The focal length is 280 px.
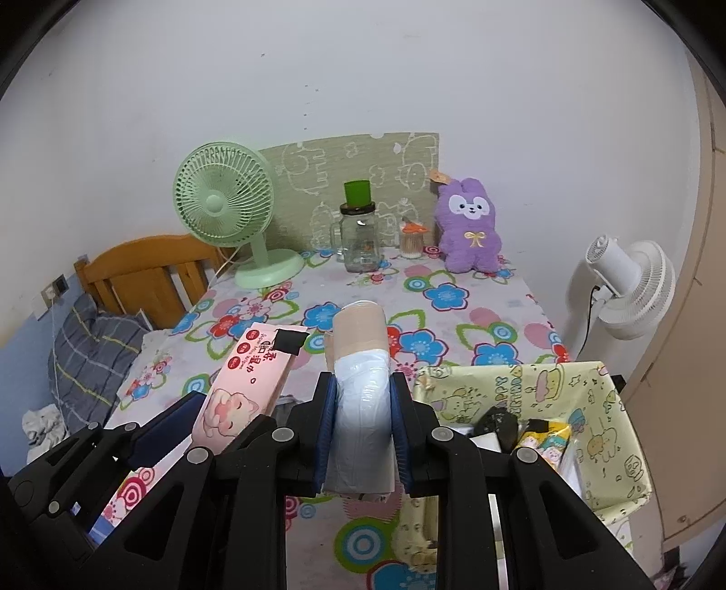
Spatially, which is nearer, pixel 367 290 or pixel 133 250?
pixel 367 290

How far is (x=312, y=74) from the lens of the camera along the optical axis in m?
0.456

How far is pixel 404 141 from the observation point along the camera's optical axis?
21.40 inches

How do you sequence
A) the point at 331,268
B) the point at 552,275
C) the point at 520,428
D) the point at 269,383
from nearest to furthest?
1. the point at 269,383
2. the point at 520,428
3. the point at 331,268
4. the point at 552,275

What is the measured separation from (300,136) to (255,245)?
0.281 m

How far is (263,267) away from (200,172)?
271mm

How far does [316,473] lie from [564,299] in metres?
0.930

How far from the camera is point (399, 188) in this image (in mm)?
610

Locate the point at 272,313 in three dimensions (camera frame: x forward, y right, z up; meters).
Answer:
(0.498, -0.163, -0.004)

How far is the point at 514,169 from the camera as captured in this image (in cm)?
53.7

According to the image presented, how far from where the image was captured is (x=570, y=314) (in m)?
0.747

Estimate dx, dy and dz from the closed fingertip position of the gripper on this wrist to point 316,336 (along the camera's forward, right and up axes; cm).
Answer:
(30.2, -7.0, -0.3)

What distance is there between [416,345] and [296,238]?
0.467m

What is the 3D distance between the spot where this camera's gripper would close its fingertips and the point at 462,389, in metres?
0.137

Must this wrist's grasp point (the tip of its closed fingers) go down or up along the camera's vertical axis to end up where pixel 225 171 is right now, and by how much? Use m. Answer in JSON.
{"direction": "up", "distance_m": 0.279}

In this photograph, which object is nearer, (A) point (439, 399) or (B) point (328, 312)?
(A) point (439, 399)

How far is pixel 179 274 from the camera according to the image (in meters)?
0.769

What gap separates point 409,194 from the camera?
61.7cm

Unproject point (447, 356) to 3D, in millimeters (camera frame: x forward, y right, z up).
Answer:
(369, 120, -62)

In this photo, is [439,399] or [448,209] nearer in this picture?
[439,399]

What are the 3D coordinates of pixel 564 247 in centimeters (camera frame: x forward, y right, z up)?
(62.5, 57.8, 18.3)

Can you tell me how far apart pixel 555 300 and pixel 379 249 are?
1.972 ft

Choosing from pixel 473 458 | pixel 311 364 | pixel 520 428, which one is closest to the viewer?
pixel 473 458

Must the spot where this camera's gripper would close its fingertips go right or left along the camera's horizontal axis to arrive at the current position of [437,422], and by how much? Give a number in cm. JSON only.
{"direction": "right", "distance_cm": 2.5}

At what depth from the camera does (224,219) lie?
1.481ft

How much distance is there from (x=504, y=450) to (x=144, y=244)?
103.9cm

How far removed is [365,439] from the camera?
99 mm
